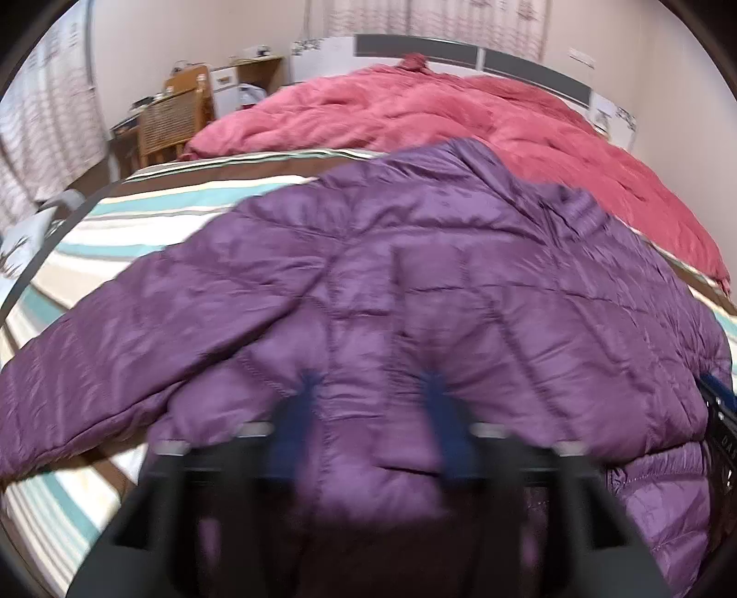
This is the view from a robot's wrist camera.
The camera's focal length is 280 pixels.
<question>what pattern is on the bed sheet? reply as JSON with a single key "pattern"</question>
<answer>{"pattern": "stripes"}</answer>
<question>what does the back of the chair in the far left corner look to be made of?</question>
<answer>It looks like woven cane or wicker in a wooden frame.</answer>
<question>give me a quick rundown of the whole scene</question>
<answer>A purple quilted jacket is spread out on a bed, with a crumpled red quilt behind it near the headboard. A chair and desk stand in the back left corner, and there are light curtains at the back and on the left. Blurry dark gripper fingers show at the bottom of the frame.</answer>
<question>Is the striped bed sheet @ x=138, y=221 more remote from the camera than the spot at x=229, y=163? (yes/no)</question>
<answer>No</answer>
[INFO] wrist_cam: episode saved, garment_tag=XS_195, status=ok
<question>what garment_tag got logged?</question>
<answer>XS_195</answer>
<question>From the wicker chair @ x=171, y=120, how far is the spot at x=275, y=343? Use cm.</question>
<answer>Approximately 141.5 cm</answer>
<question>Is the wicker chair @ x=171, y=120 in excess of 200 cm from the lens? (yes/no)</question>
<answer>No</answer>
